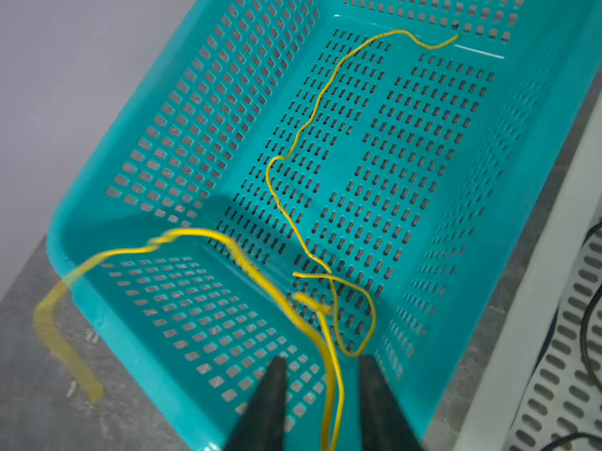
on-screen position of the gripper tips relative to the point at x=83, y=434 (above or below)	Above.
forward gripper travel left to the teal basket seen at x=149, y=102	173 mm.
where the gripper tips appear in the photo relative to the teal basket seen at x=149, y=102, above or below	Below.
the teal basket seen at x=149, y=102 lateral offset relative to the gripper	Left 129 mm.
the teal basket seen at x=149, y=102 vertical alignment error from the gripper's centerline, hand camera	Up 52 mm.
